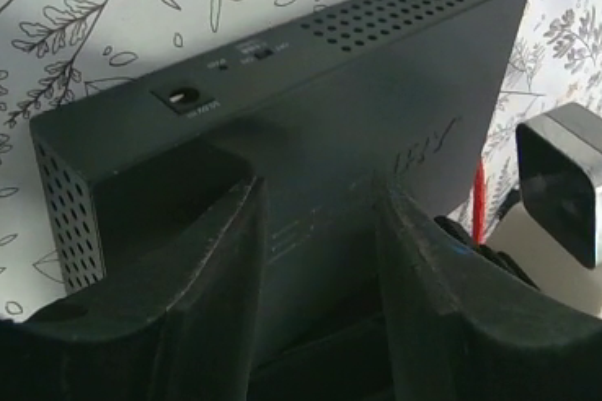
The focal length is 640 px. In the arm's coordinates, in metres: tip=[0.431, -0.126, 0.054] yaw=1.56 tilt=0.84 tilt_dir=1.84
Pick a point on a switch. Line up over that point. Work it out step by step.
Switch: at (351, 80)
Going straight down, the gripper lands at: (284, 171)
Gap right in the picture: about 0.022 m
Gap up in the picture: about 0.016 m
Picture right, in the arm's axes = (cos(yaw), sin(yaw)) = (cos(1.56), sin(1.56)) = (0.011, 1.000)
Picture up, in the arm's axes = (-sin(yaw), cos(yaw)) = (-1.000, 0.011)
Move = gap right * picture right + gap up * picture up = 0.022 * (0.011, 1.000) + 0.016 * (-1.000, 0.011) = (-0.016, 0.022) m
Goal = tip + move = (0.431, -0.126) + (-0.016, 0.022) = (0.415, -0.104) m
Length of the move = sqrt((-0.016)^2 + 0.022^2) = 0.027 m
Lined up already (within 0.02 m)? 0.027 >= 0.02, so no
